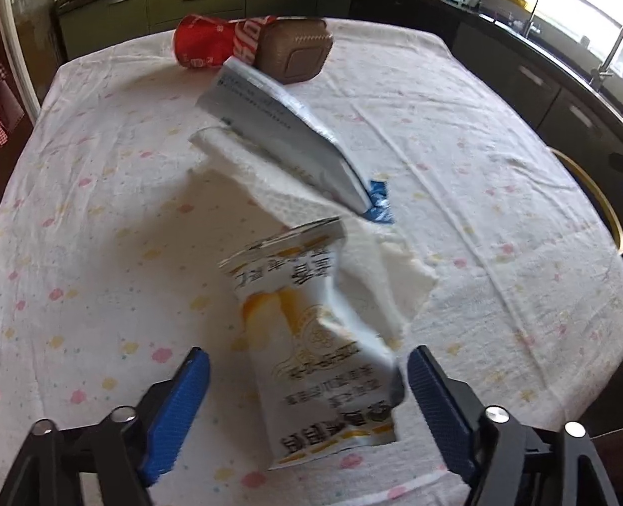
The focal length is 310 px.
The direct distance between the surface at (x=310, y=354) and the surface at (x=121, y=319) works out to 9cm.
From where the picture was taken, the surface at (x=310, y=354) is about 10cm away.
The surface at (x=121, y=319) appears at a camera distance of 12cm.
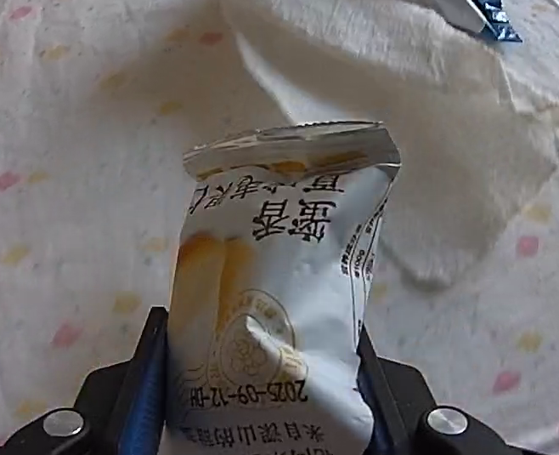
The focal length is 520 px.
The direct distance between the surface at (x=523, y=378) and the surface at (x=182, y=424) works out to 10cm.
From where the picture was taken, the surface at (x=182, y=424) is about 9cm away.
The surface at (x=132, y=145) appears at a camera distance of 17cm.
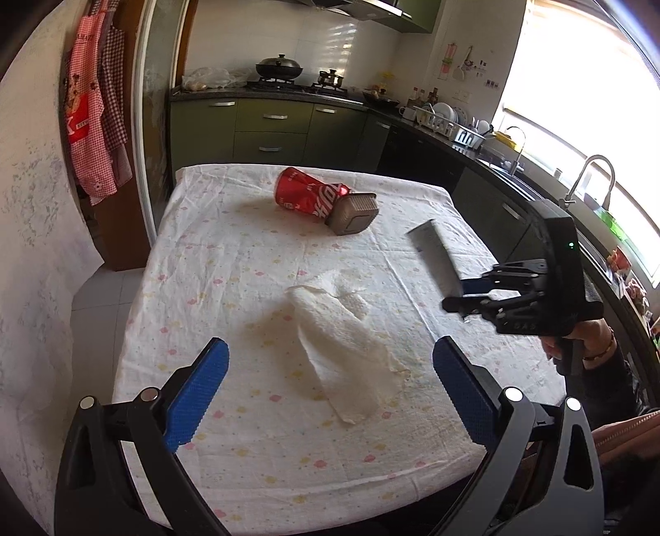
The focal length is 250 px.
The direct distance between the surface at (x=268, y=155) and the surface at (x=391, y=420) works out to 159cm.
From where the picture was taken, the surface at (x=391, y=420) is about 19cm away.
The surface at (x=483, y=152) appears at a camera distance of 125cm.
